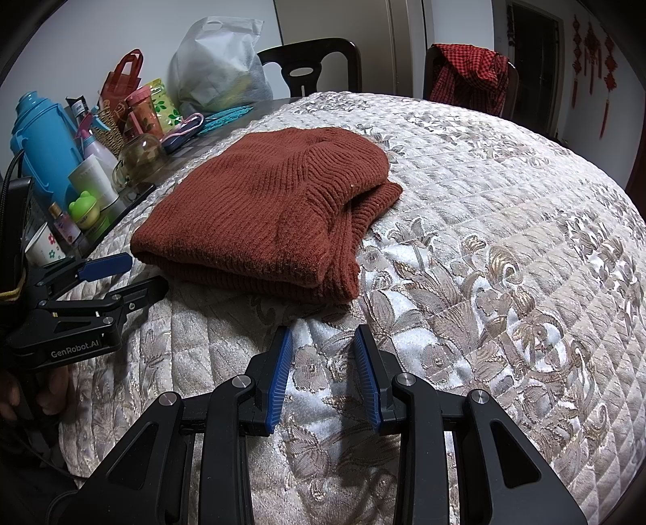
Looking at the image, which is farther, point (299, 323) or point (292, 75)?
point (292, 75)

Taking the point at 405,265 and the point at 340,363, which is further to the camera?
the point at 405,265

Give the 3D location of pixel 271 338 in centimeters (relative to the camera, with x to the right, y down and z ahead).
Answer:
(-2.7, 3.7, 13.1)

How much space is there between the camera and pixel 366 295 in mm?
140

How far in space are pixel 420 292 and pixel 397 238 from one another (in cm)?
4.6

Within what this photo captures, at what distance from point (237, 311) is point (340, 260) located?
7.2 centimetres

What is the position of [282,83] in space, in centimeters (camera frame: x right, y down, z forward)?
(-13.2, -64.2, 66.6)

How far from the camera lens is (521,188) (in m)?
0.191

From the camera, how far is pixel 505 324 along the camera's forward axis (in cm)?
11.3

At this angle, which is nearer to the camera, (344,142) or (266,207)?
(266,207)

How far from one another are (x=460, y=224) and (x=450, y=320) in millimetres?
86

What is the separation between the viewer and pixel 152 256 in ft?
0.497

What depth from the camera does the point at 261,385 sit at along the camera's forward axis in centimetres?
7.7

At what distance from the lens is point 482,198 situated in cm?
18.6

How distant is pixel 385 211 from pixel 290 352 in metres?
0.129

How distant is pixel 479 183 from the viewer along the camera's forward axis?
201 mm

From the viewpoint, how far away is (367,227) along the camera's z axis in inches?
6.36
